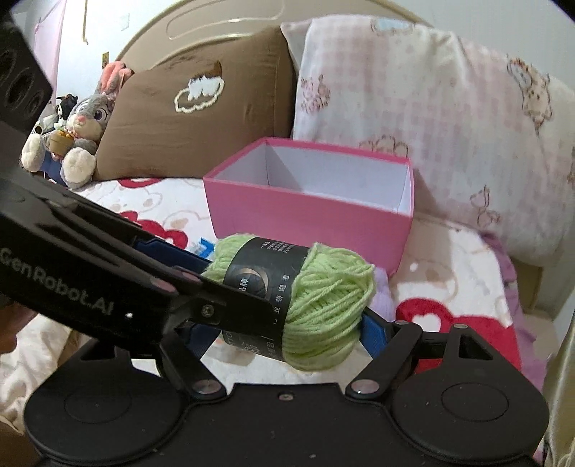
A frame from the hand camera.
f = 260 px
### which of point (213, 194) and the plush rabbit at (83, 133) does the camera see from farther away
The farther one is the plush rabbit at (83, 133).

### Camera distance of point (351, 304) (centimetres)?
Somewhere near 12.4 cm.

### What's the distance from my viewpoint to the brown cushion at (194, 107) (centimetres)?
The camera is 51.3 cm from the brown cushion at (194, 107).

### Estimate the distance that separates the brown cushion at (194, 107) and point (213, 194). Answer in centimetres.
It comes to 29.4 cm.

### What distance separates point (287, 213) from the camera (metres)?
It's roughly 0.333 m from the lens.

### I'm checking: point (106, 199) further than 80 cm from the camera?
no

